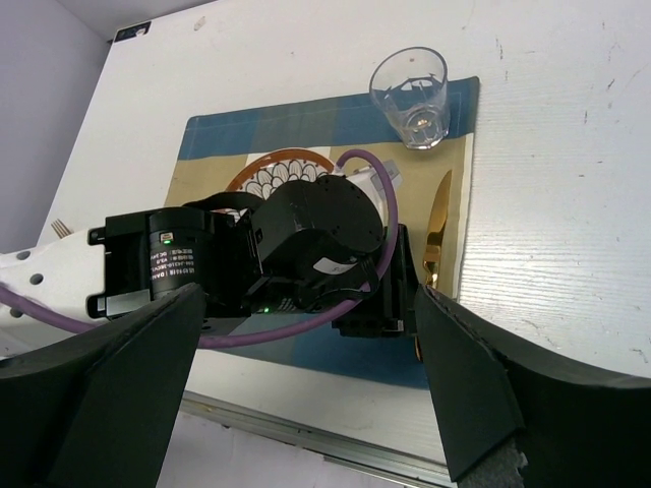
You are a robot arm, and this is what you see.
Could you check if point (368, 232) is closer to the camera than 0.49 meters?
Yep.

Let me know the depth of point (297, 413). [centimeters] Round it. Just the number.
45

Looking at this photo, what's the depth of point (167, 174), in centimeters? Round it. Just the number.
67

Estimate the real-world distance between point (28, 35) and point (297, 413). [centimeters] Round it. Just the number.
92

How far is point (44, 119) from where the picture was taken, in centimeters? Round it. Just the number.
83

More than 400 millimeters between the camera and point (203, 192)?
Yep.

